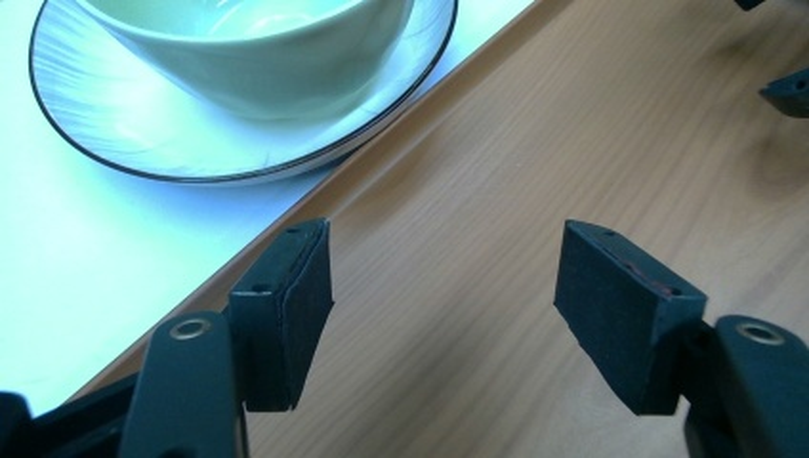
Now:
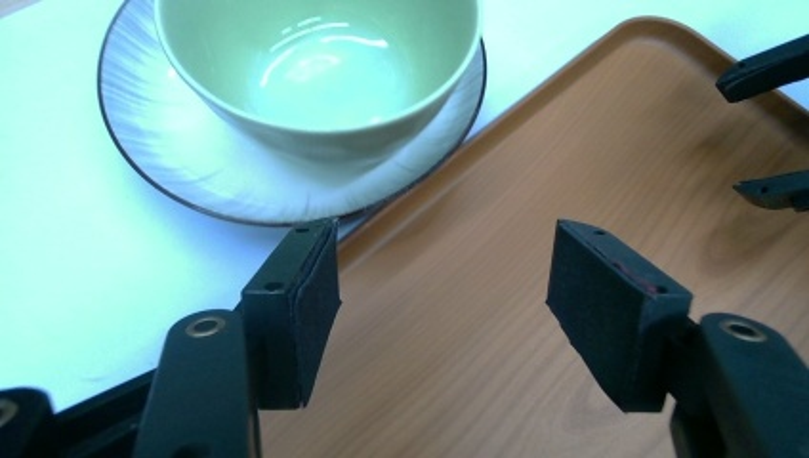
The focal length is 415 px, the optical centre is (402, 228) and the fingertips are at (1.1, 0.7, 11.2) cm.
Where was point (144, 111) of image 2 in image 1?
[79, 84]
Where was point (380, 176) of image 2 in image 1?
[345, 125]
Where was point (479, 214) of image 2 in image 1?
[468, 157]
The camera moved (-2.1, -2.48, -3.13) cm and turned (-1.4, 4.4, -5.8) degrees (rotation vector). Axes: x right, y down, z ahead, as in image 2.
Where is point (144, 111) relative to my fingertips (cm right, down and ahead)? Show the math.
Match in image 1: (79, 84)
Lens distortion: small
Corrected for the turn = (79, 84) rotated by (1.4, -4.4, 5.8) degrees = (39, 26)
Shift in x = 39 - 144 = -105 px
Pixels from centre = 39 - 402 = -363 px
Depth = (focal length * move right - pixels from centre * move ahead) / shift = (415 * (-2.1) - (-363) * (-3.13)) / (-105) = (-871.5 - 1136.19) / (-105) = -2007.69 / (-105) = 19.1 cm
Right of the camera = (x - centre x) * depth / focal length = (144 - 402) * 19.1 / 415 = -11.9 cm
Down from the camera = (y - centre y) * depth / focal length = (111 - 228) * 19.1 / 415 = -5.4 cm
Offset = (right, down, depth) - fingertips = (-11.9, -5.4, 19.1) - (1.1, 0.7, 11.2) = (-13.0, -6.1, 7.9) cm
If I closed now, would that point be between the fingertips? no
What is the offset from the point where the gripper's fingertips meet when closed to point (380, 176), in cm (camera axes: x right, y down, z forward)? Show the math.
Match in image 1: (345, 125)
Lens distortion: small
Corrected for the turn = (345, 125) rotated by (1.4, -4.4, 5.8) degrees = (323, 106)
Shift in y = 106 - 176 = -70 px
Pixels from centre = 106 - 228 = -122 px
Depth = (focal length * move down - pixels from centre * move ahead) / shift = (415 * (-2.48) - (-122) * (-3.13)) / (-70) = (-1029.2 - 381.86) / (-70) = -1411.06 / (-70) = 20.2 cm
Right of the camera = (x - centre x) * depth / focal length = (380 - 402) * 20.2 / 415 = -1.1 cm
Down from the camera = (y - centre y) * depth / focal length = (176 - 228) * 20.2 / 415 = -2.5 cm
Offset = (right, down, depth) - fingertips = (-1.1, -2.5, 20.2) - (1.1, 0.7, 11.2) = (-2.2, -3.2, 9.0) cm
If I closed now, would that point be between the fingertips? no
